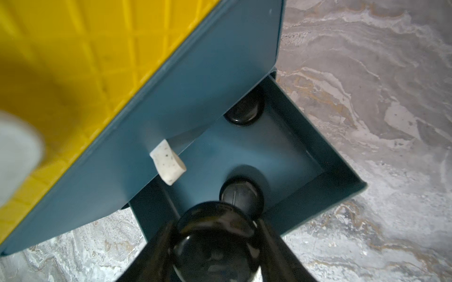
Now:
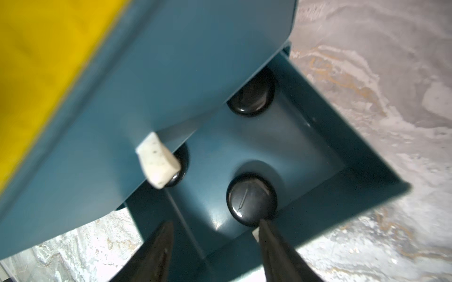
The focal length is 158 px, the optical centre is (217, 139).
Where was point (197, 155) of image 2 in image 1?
[195, 160]
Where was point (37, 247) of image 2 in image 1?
[29, 252]
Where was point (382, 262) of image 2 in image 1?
[355, 254]
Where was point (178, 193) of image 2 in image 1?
[175, 194]
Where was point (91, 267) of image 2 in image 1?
[87, 269]
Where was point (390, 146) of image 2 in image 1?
[360, 154]
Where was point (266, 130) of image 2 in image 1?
[257, 138]
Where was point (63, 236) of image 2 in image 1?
[59, 239]
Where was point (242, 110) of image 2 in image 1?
[236, 120]
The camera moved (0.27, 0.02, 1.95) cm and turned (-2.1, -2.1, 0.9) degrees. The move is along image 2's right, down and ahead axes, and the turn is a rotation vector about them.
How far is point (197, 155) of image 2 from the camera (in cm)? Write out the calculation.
In image 1: (195, 160)
Lens distortion: small
Without the rotation = (195, 160) rotated by (2.1, 2.1, -0.9) degrees = (201, 154)
Shift in x = 201 - 197 = 4 px, too small to triangulate
Depth by eye ≈ 19.1 cm
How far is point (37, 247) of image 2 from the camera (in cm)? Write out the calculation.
In image 1: (29, 252)
Lens distortion: small, but non-square pixels can throw off triangulation
Depth by eye ≈ 31.9 cm
